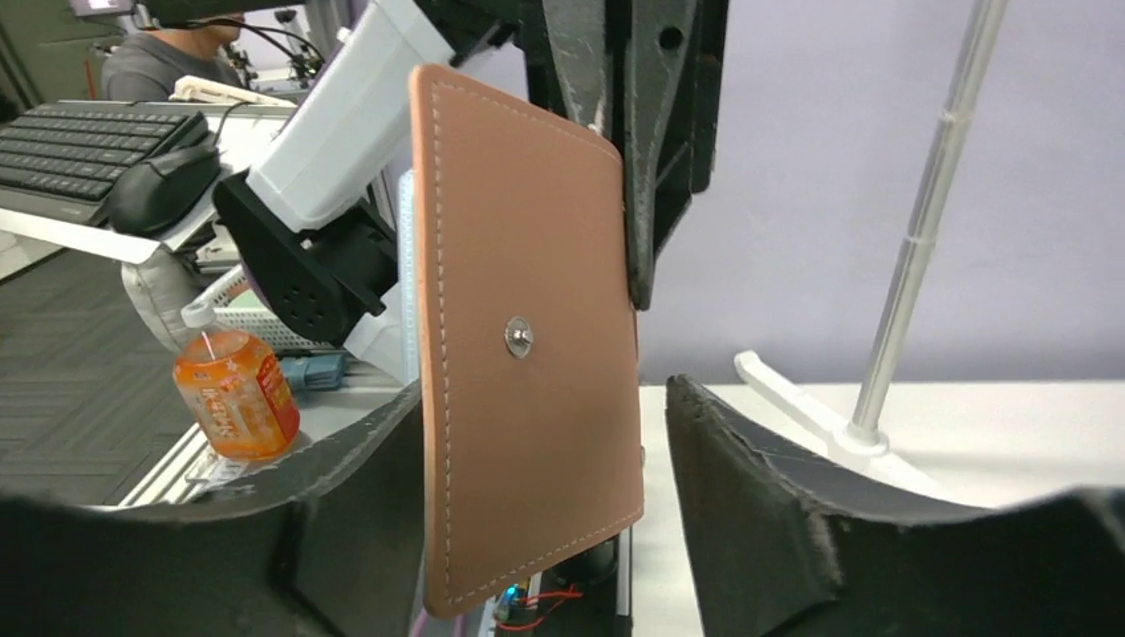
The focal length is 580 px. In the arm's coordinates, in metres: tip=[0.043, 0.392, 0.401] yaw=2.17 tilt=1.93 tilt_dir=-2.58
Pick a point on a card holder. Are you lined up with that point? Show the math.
Card holder: pixel (526, 308)
Where the gripper would land if it went straight down: (553, 384)
Offset right in the image ≈ -0.003 m
Offset up in the image ≈ -0.012 m, ignoring height (the point only appears above the landing spot because of the viewpoint)
Image right, in the arm's axes = (cos(yaw), sin(yaw)) = (cos(2.17), sin(2.17)) = (-0.564, 0.826)
Image up, in the arm's axes = (-sin(yaw), cos(yaw)) = (-0.826, -0.564)
Move = offset right · image right + offset up · image up = -0.003 · (-0.564, 0.826) + (-0.012) · (-0.826, -0.564) = (0.012, 0.004) m
Goal = tip + move = (0.043, 0.392) + (0.012, 0.004) = (0.055, 0.396) m
Distance to move = √(0.012² + 0.004²) = 0.013 m
Lined up (within 0.02 m)? 0.013 < 0.02, so yes
